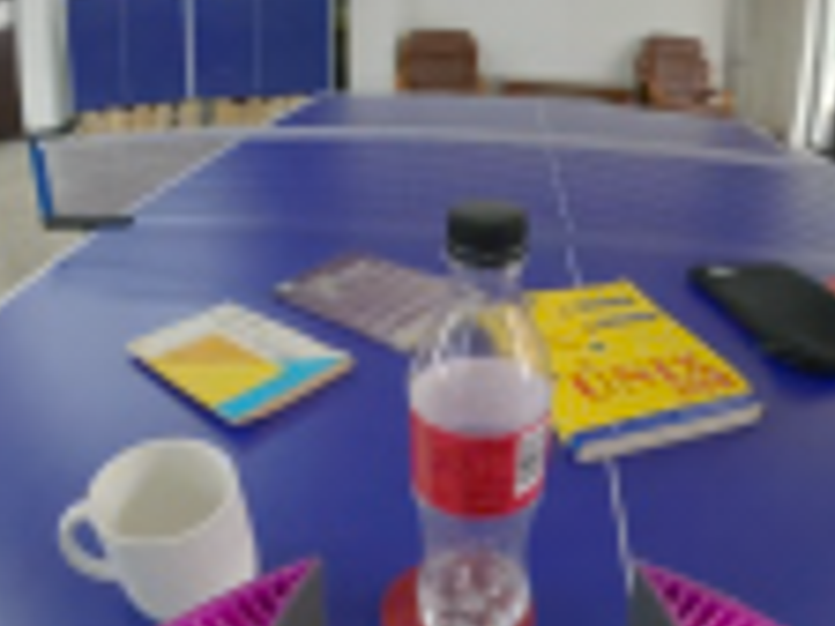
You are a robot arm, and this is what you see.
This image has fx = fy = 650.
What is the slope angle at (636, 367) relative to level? roughly 2°
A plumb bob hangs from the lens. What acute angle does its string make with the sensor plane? roughly 26°
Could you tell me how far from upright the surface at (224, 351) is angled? roughly 89°
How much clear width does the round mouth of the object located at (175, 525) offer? roughly 3.1 inches
